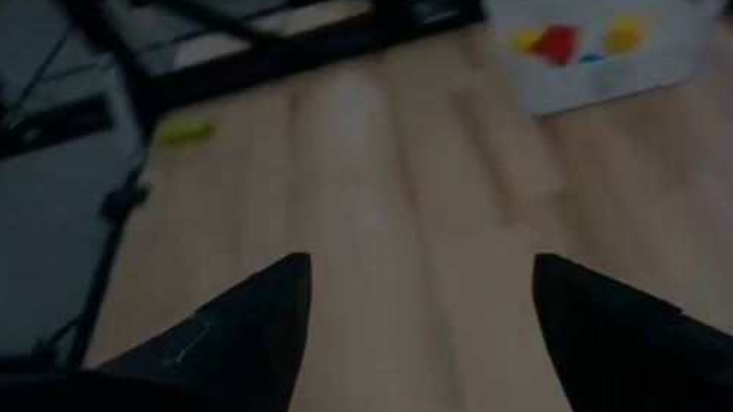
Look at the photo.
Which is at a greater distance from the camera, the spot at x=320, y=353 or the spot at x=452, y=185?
The spot at x=452, y=185
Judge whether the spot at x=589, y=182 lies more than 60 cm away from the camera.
Nope
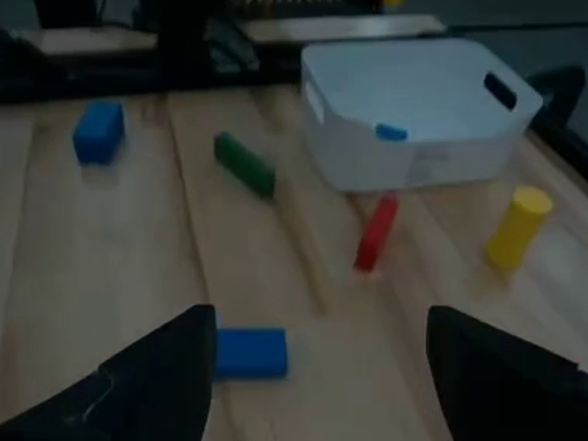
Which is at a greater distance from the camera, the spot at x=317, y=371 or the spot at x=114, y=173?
The spot at x=114, y=173
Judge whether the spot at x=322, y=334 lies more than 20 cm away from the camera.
Yep
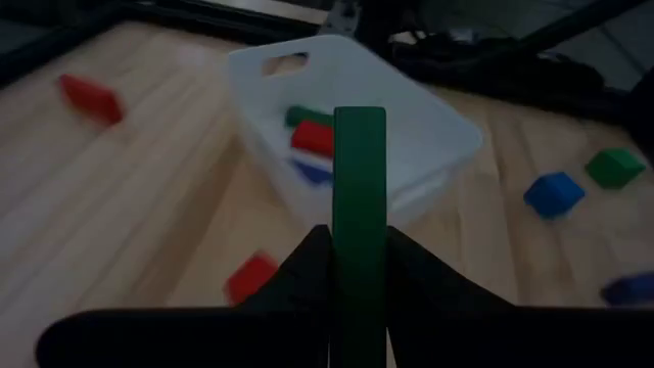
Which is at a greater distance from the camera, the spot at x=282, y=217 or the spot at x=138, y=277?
The spot at x=282, y=217
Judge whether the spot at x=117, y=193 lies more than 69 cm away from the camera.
Nope
